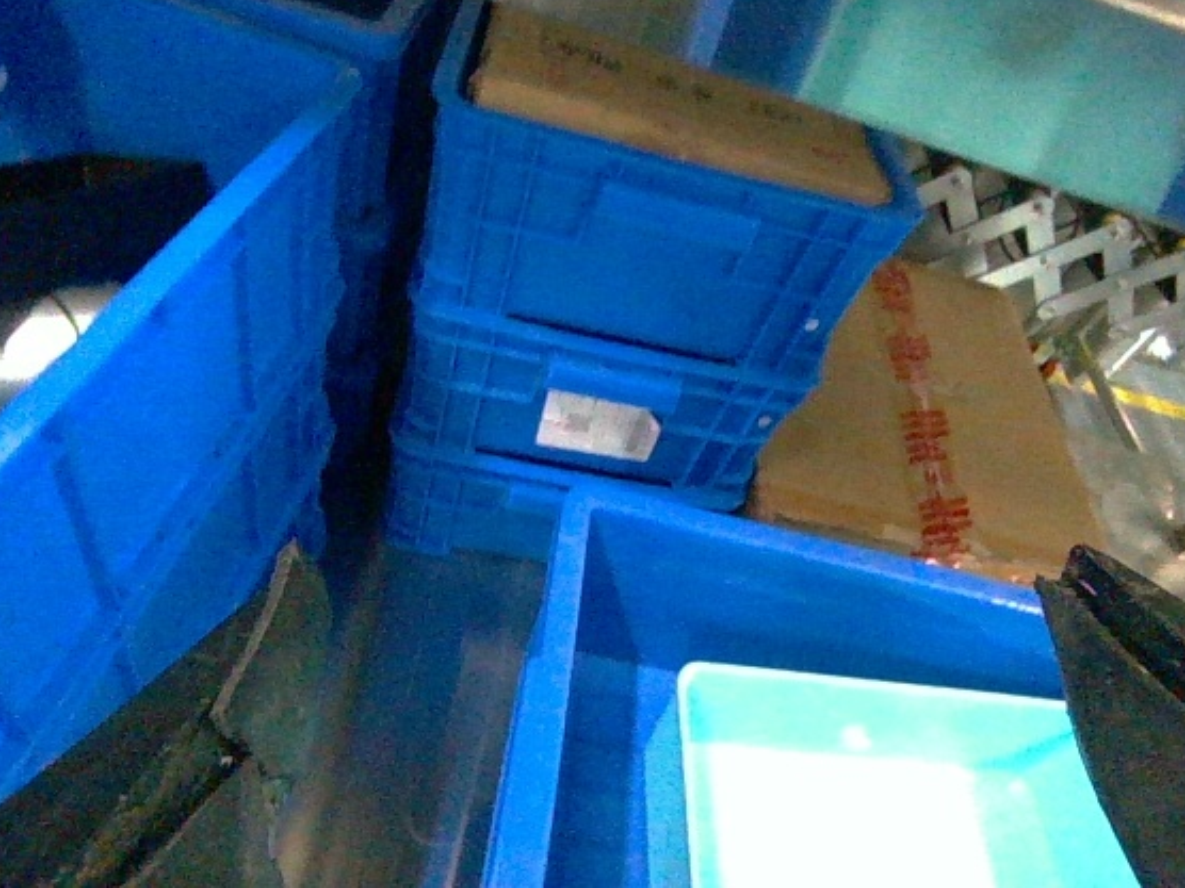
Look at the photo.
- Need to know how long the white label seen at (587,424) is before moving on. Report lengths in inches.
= 3.7
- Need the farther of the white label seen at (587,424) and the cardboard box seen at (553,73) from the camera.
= white label
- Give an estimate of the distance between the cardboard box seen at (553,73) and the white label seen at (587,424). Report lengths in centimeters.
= 26.4
